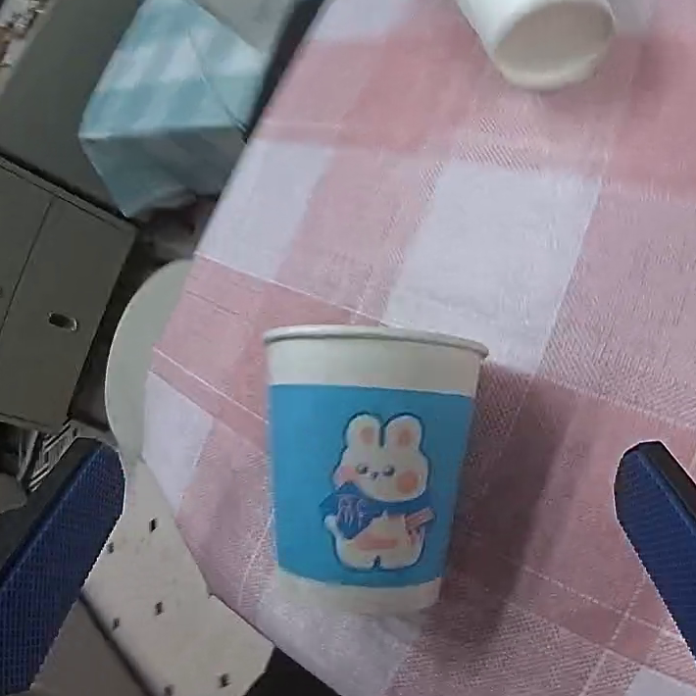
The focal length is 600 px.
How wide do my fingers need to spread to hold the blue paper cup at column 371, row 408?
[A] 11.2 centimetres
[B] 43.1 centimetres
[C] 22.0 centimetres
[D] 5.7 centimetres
[D] 5.7 centimetres
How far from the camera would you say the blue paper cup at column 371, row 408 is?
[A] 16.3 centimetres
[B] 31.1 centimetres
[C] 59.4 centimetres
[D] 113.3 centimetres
[A] 16.3 centimetres
